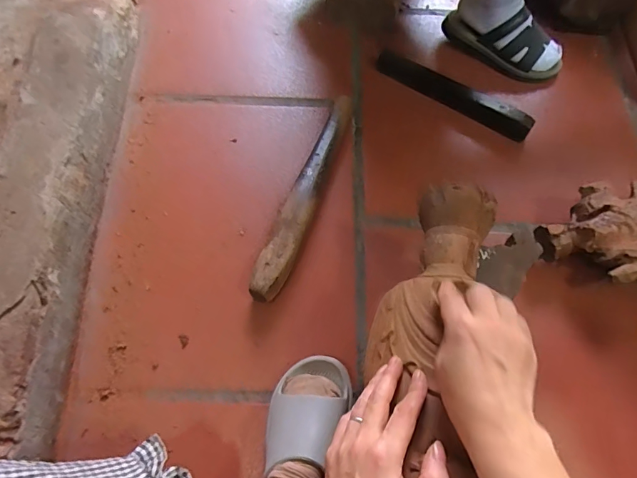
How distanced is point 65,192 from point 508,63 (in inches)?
31.51

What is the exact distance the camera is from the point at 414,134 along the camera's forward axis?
2.449ft

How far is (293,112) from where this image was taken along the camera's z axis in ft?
2.509

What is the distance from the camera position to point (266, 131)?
29.06 inches

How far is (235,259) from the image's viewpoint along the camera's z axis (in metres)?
0.628

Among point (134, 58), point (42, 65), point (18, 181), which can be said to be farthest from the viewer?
point (134, 58)

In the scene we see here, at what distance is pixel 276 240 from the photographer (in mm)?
596

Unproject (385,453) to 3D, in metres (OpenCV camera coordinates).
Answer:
(0.051, 0.164, 0.317)

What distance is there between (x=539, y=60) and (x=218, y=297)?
0.722m

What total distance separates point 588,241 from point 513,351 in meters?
0.351

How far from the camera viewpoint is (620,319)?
57.8 centimetres

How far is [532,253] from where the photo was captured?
1.663 ft

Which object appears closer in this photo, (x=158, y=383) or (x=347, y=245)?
(x=158, y=383)

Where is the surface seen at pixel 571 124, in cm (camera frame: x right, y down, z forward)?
(46.1, -20.9, 75.4)

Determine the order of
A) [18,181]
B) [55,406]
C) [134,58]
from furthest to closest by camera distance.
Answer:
[134,58]
[18,181]
[55,406]

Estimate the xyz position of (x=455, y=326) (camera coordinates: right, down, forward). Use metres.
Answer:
(0.109, 0.069, 0.328)

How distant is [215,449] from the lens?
1.702 ft

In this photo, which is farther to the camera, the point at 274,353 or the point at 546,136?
the point at 546,136

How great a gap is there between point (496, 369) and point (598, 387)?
0.366 metres

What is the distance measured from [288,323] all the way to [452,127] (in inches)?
18.30

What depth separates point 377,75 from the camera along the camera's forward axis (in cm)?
78.4

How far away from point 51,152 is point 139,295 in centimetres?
24.8

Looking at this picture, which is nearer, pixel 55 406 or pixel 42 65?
pixel 55 406
